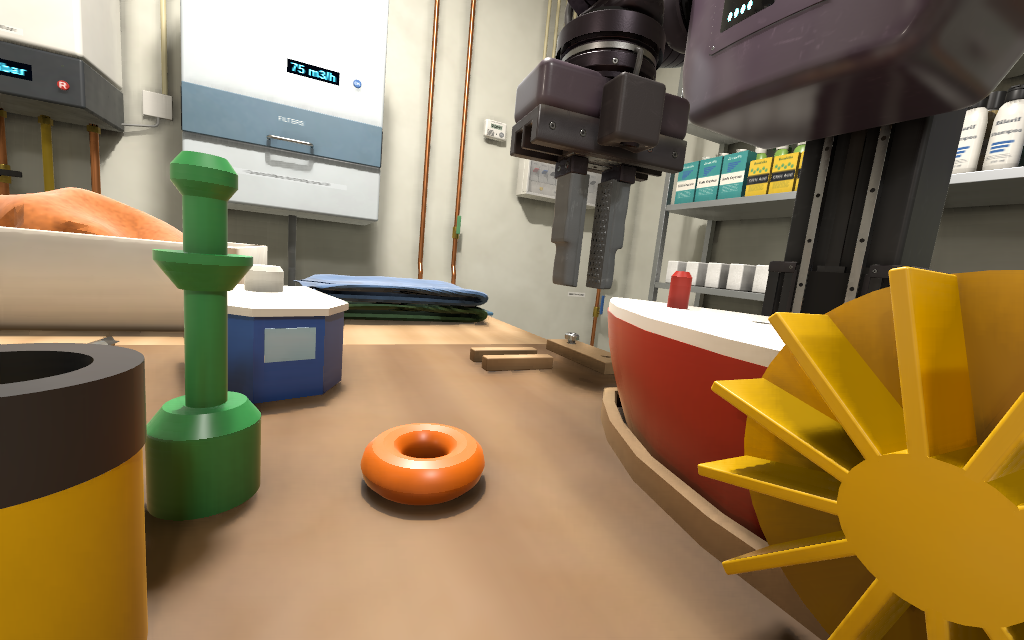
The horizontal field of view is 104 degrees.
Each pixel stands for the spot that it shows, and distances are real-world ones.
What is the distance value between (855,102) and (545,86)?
1.283ft

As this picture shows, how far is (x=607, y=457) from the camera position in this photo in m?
0.138

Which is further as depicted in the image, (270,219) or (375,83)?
(270,219)

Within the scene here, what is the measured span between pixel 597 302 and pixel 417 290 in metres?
1.974

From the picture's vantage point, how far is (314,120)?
4.268 ft

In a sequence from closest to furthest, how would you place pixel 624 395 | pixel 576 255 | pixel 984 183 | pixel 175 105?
pixel 624 395
pixel 576 255
pixel 984 183
pixel 175 105

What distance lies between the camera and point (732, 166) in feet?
5.001

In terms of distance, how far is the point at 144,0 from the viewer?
1.348 m

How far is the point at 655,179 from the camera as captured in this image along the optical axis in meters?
2.287

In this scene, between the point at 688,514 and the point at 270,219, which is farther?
the point at 270,219

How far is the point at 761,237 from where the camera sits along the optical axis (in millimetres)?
1742

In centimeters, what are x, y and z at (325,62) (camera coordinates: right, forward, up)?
(-60.1, 130.0, 82.9)

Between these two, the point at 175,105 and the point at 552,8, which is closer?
the point at 175,105

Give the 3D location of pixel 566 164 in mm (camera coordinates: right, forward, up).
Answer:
(36, 265, 102)

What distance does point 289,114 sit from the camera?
1.269m

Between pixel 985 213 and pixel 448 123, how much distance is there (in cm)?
189.0

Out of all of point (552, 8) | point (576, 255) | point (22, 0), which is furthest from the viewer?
point (552, 8)

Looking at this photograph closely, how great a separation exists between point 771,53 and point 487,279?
66.94 inches

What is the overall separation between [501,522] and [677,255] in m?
2.254

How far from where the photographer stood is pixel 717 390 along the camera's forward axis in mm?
72

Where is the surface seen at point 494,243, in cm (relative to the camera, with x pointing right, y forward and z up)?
(-8.9, 204.8, 38.8)

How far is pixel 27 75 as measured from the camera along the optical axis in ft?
3.520

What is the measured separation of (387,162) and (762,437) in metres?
1.922
